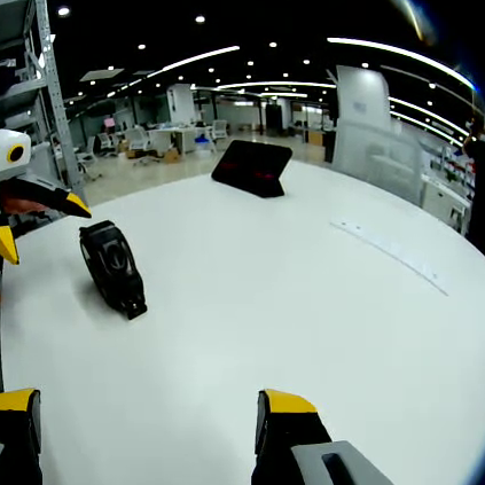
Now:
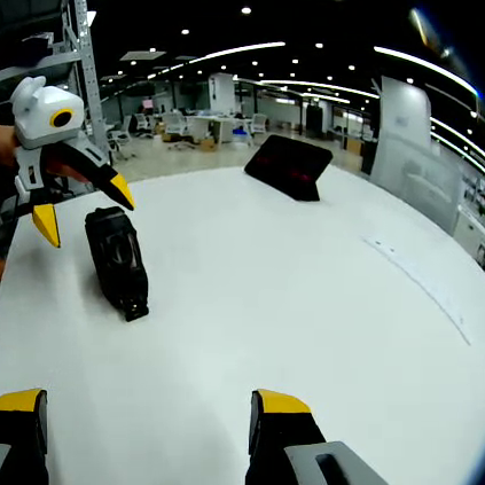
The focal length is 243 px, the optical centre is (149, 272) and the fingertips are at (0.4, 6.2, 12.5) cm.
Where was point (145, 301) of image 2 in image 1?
[143, 300]
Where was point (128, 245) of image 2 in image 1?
[123, 252]
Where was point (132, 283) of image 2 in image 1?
[127, 287]
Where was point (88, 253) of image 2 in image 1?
[83, 265]
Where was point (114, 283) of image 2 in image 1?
[113, 287]
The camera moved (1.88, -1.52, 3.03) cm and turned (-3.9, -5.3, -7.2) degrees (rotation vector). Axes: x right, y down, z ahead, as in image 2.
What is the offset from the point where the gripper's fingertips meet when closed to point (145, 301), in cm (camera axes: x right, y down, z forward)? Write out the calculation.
Match in image 1: (143, 300)
Lens distortion: small
With the camera's turn undone = (143, 300) rotated by (3.9, 5.3, 7.2) degrees = (163, 284)
Parallax in x = 163 - 145 = 18 px
Pixels from centre = 163 - 149 = 14 px
Depth = (focal length × move right - pixels from centre × move ahead) / parallax = (243 × 1.88 - 14 × 3.03) / 18 = (456.84 - 42.42) / 18 = 414.42 / 18 = 23.0 cm
Right of the camera = (x - centre x) × depth / focal length = (145 - 149) × 23.0 / 243 = -0.4 cm
Down from the camera = (y - centre y) × depth / focal length = (301 - 272) × 23.0 / 243 = 2.7 cm
Offset = (right, down, depth) - fingertips = (-0.4, 2.7, 23.0) - (0.4, 6.2, 12.5) = (-0.8, -3.5, 10.5) cm
Would closing now pinch that exact spot? no
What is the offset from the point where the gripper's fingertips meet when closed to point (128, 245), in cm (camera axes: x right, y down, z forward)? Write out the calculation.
Match in image 1: (123, 252)
Lens distortion: small
With the camera's turn undone = (123, 252) rotated by (3.9, 5.3, 7.2) degrees = (149, 234)
Parallax in x = 149 - 128 = 21 px
Pixels from centre = 149 - 149 = 0 px
Depth = (focal length × move right - pixels from centre × move ahead) / parallax = (243 × 1.88 - 0 × 3.03) / 21 = (456.84 - 0) / 21 = 456.84 / 21 = 21.8 cm
Right of the camera = (x - centre x) × depth / focal length = (128 - 149) × 21.8 / 243 = -1.9 cm
Down from the camera = (y - centre y) × depth / focal length = (245 - 272) × 21.8 / 243 = -2.4 cm
Offset = (right, down, depth) - fingertips = (-1.9, -2.4, 21.8) - (0.4, 6.2, 12.5) = (-2.3, -8.6, 9.3) cm
Would closing now pinch that exact spot? no
